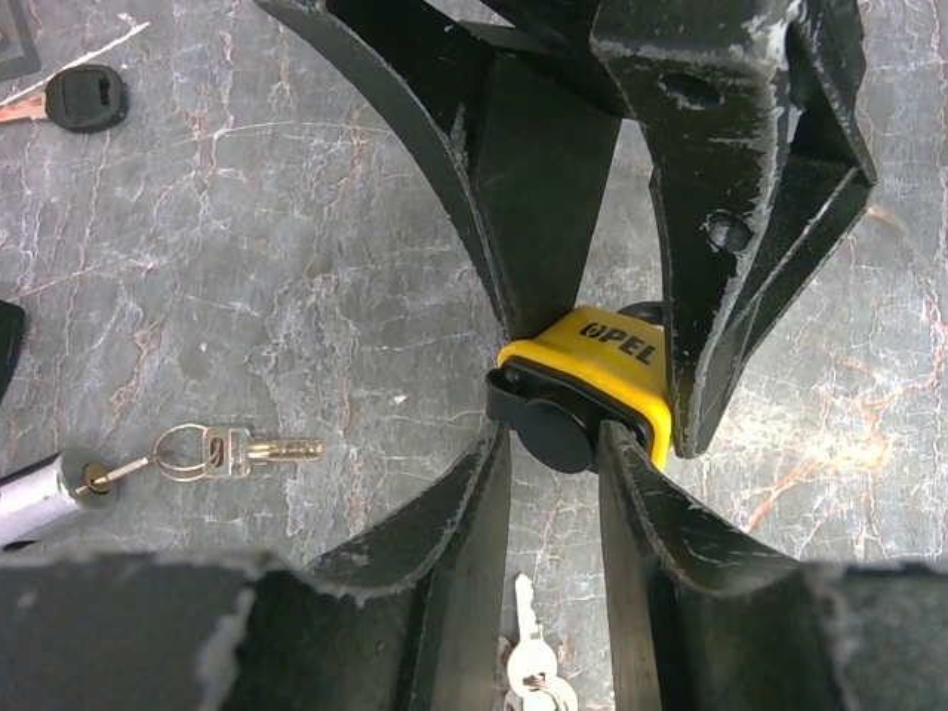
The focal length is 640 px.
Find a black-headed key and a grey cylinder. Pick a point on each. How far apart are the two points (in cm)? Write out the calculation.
Black-headed key: at (82, 102), depth ≈ 24.4 cm
Grey cylinder: at (34, 499), depth ≈ 20.0 cm
Difference across the image ≈ 14.4 cm
Depth difference = 24.4 − 20.0 = 4.4 cm
Straight-line distance = √(difference across the image² + depth difference²) = √(14.4² + 4.4²) = 15.1 cm
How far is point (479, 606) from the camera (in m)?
0.090
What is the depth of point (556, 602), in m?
0.230
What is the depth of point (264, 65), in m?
0.258
